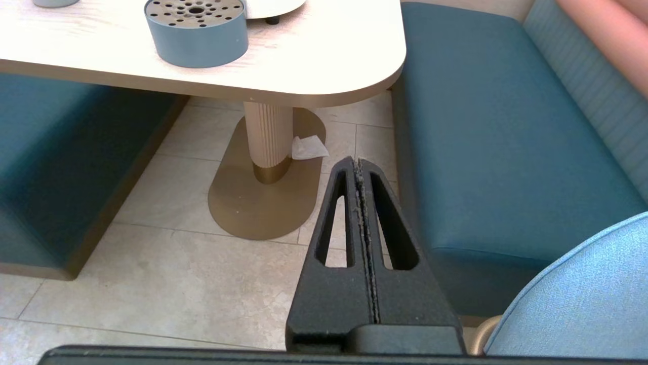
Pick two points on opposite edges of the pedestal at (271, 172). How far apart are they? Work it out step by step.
True span ~ 37.8 cm
Endpoints: (220, 164), (318, 181)
Apparent span = sqrt((318 - 220)**2 + (181 - 164)**2) = 99 px
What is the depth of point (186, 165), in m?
1.213
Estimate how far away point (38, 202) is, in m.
0.743
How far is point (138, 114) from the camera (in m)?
1.053
